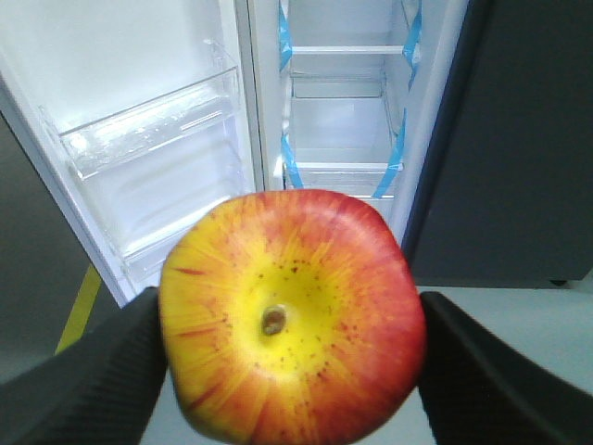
From where the picture was taken, pixel (x=349, y=322) is about 10.2 centimetres away.
Relative to the camera, pixel (x=284, y=108) sits at a depth of 121.0 centimetres.
Seen from the camera, pixel (x=145, y=283) lies at a depth of 94.7 centimetres.
Relative to the camera, pixel (x=103, y=87) sits at a depth of 65.1 centimetres.
Out of pixel (x=31, y=332) and pixel (x=260, y=413), closest to the camera is pixel (x=260, y=413).
The distance from the camera to pixel (x=361, y=165) is 112.2 centimetres.
